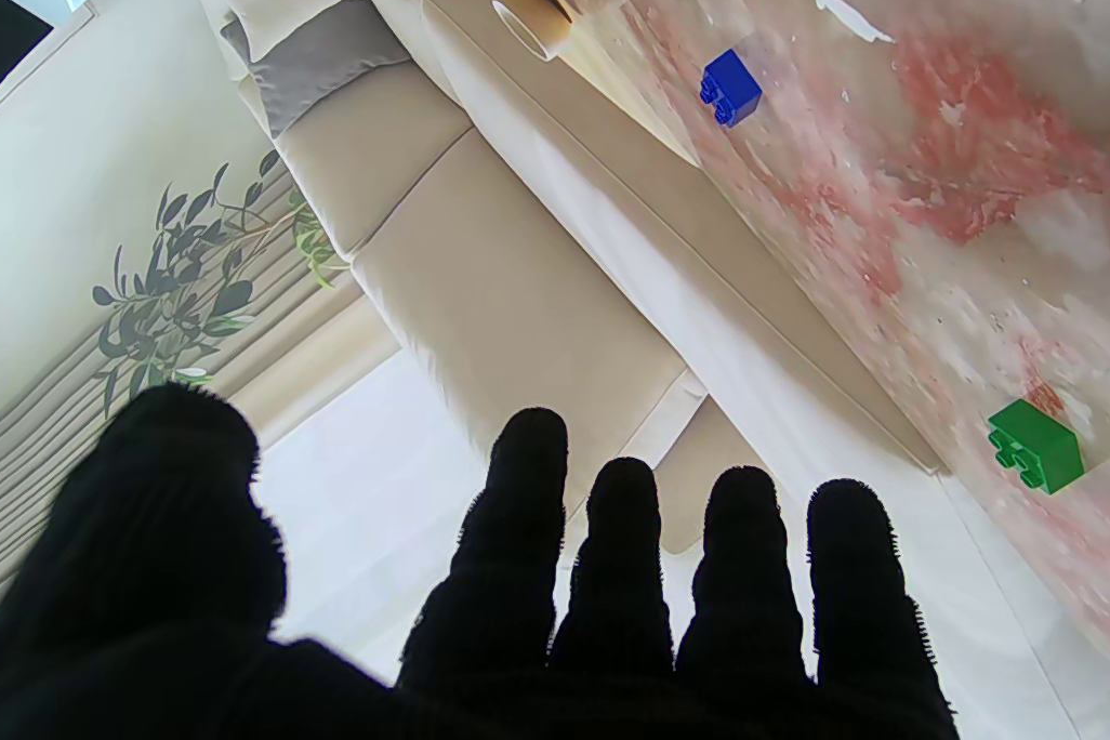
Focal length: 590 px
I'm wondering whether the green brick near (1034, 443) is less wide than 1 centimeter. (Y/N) N
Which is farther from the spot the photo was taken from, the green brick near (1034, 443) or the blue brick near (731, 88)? the blue brick
